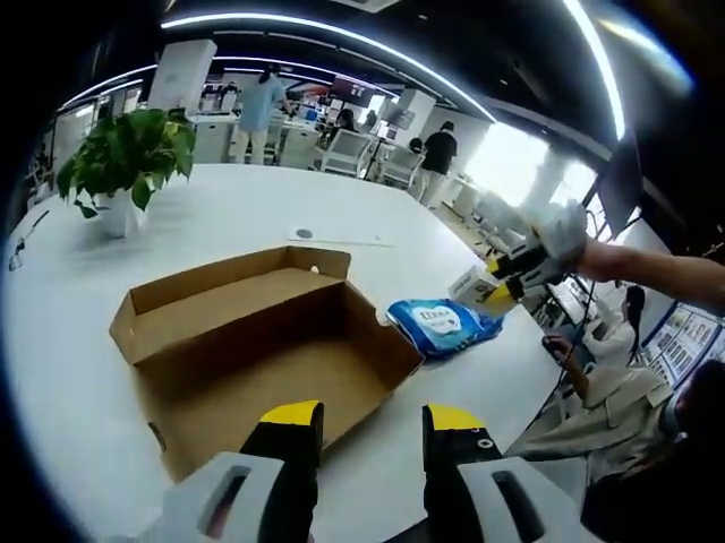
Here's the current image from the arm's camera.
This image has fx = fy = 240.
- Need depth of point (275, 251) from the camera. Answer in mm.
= 387
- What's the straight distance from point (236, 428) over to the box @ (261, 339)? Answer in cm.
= 11.4
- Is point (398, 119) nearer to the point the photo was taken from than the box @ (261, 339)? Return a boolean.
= false
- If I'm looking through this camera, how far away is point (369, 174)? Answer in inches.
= 123.2
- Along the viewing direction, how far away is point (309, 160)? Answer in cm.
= 250.7
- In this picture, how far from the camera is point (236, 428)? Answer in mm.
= 204
